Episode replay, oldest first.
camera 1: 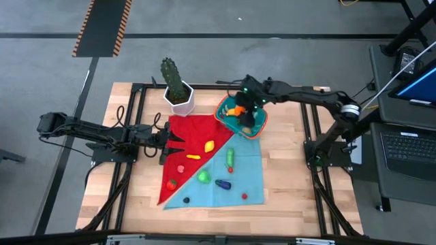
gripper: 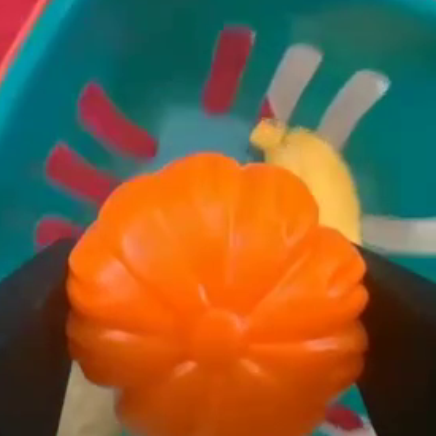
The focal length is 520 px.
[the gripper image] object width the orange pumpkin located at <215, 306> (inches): 1.8
